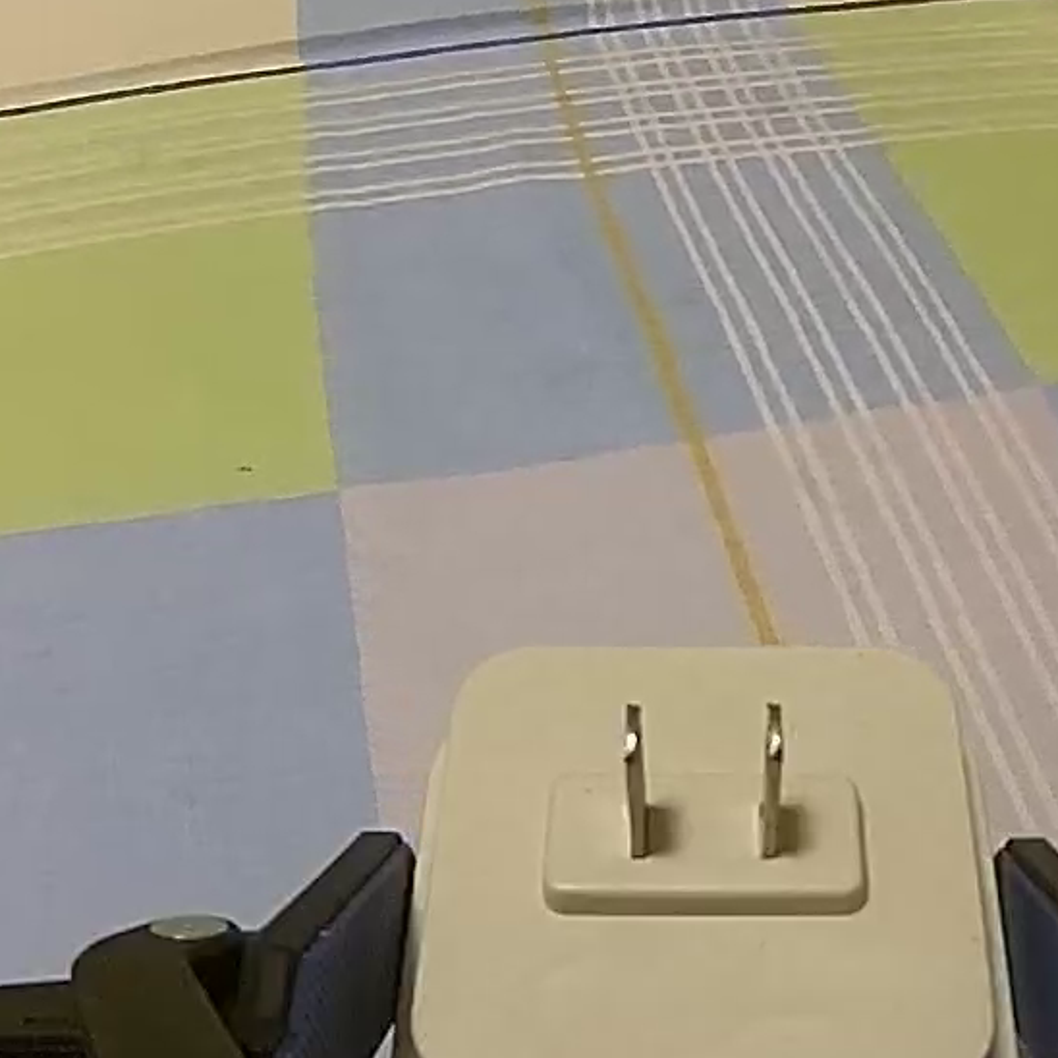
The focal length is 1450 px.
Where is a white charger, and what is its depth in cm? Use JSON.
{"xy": [709, 991], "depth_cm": 12.6}
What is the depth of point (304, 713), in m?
0.236
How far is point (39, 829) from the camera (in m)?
0.216
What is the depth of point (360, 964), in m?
0.123
